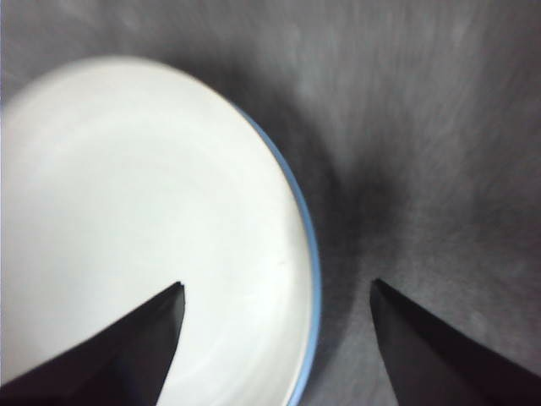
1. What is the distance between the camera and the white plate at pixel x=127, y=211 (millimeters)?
210
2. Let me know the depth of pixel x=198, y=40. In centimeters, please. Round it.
21
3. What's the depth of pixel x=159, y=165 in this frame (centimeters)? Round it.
20
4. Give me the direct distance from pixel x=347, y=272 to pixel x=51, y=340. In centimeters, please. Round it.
17
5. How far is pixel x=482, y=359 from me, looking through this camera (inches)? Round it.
3
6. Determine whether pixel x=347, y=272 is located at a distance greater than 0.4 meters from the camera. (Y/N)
N.
